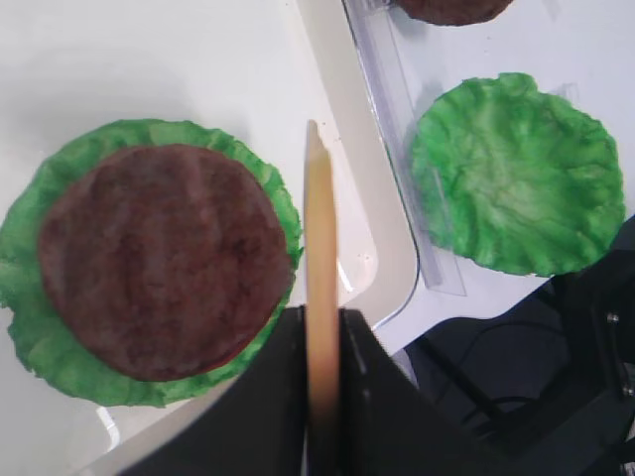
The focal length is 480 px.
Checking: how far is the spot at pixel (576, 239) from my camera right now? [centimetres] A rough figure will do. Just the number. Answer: 25
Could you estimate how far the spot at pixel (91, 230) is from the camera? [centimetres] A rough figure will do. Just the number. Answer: 17
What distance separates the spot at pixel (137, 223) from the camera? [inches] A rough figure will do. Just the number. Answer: 7
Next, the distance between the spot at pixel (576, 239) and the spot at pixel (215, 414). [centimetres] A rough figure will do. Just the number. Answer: 23
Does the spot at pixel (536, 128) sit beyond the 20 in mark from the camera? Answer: No.
